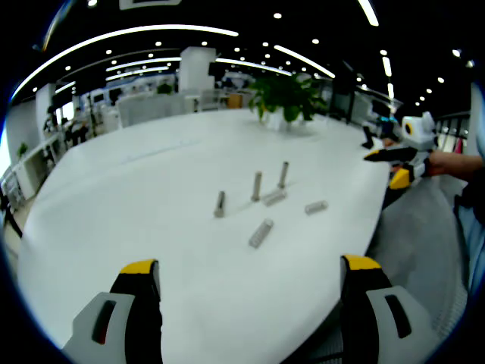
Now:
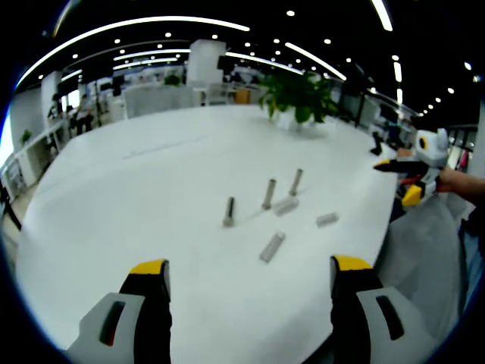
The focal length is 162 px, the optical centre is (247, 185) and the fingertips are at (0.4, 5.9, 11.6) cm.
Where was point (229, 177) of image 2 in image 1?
[219, 176]
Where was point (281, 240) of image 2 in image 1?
[270, 227]
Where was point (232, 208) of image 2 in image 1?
[223, 200]
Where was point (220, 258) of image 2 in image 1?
[211, 246]
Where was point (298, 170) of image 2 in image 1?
[284, 163]
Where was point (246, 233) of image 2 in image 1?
[236, 222]
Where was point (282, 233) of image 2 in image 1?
[270, 221]
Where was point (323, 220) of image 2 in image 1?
[312, 208]
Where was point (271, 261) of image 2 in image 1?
[260, 247]
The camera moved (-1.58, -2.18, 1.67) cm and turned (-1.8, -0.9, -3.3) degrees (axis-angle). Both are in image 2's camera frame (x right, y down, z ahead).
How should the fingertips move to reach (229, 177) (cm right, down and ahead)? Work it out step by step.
Same point in image 1: (219, 176)
Lens distortion: small
Without the rotation = (219, 176) rotated by (1.8, 0.9, 3.3) degrees = (222, 169)
Parallax in y = 169 − 177 = -8 px, too small to triangulate
Depth by eye ≈ 35.1 cm
Right of the camera ≈ -3.9 cm
Down from the camera ≈ -1.9 cm
Offset = (right, down, depth) − fingertips = (-3.9, -1.9, 35.1) − (0.4, 5.9, 11.6) = (-4.3, -7.8, 23.5) cm
Would the fingertips close on that exact spot? no
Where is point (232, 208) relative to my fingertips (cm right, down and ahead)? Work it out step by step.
Same point in image 1: (223, 200)
Lens distortion: small
Without the rotation = (223, 200) rotated by (1.8, 0.9, 3.3) degrees = (225, 194)
Parallax in y = 194 − 208 = -14 px
Pixels from centre = 194 − 185 = 9 px
Depth = (focal length × move down − pixels from centre × move ahead) ÷ parallax = (162 × (-2.18) − 9 × 1.67) ÷ (-14) = (-353.16 − 15.03) ÷ (-14) = -368.19 ÷ (-14) = 26.3 cm
Right of the camera = (x − centre x) × depth ÷ focal length = (232 − 247) × 26.3 ÷ 162 = -2.4 cm
Down from the camera = (y − centre y) × depth ÷ focal length = (208 − 185) × 26.3 ÷ 162 = 3.7 cm
Offset = (right, down, depth) − fingertips = (-2.4, 3.7, 26.3) − (0.4, 5.9, 11.6) = (-2.8, -2.2, 14.7) cm
Would the fingertips close on that exact spot? no
